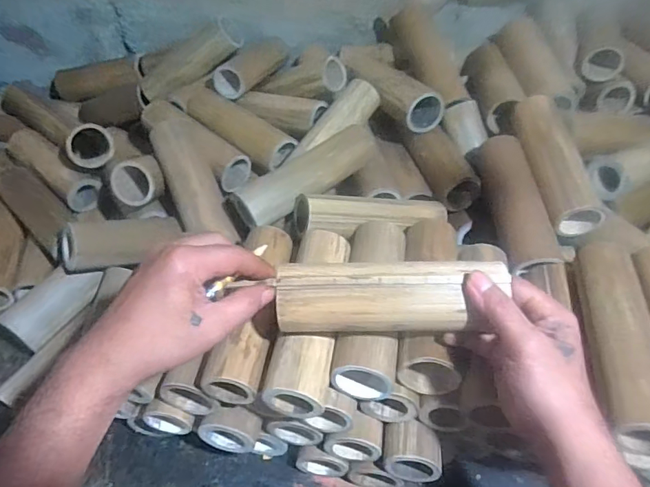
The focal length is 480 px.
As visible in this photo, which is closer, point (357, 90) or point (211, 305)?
point (211, 305)

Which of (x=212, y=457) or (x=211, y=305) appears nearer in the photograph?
(x=211, y=305)

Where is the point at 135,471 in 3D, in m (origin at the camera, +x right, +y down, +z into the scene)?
(-0.198, 0.240, 0.495)

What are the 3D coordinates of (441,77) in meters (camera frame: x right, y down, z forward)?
(0.159, -0.226, 0.650)

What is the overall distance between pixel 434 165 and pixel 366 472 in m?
0.37

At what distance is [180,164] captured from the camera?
0.58 metres

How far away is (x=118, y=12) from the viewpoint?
82.1 cm

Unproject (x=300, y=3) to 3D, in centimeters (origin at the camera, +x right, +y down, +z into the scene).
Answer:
(-4.1, -40.2, 79.3)

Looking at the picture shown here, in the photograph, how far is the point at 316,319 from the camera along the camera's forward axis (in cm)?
37.0

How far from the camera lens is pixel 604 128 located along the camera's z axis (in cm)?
60.1

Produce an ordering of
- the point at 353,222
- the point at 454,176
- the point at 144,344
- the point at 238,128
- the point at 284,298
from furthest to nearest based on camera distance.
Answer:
the point at 238,128, the point at 454,176, the point at 353,222, the point at 284,298, the point at 144,344

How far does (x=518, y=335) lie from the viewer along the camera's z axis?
12.61 inches

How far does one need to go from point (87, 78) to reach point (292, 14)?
14.68 inches

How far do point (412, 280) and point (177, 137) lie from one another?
38.0 centimetres

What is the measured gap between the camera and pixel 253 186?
527 millimetres

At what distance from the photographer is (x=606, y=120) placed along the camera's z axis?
61.3 centimetres

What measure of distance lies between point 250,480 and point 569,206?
1.439 ft

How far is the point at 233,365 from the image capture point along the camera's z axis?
15.55 inches

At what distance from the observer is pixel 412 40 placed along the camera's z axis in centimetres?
68.5

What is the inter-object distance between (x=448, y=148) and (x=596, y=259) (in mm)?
234

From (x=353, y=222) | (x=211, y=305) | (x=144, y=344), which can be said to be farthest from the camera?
(x=353, y=222)

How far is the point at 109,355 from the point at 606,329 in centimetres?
37.7

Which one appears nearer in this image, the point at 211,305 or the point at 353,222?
the point at 211,305
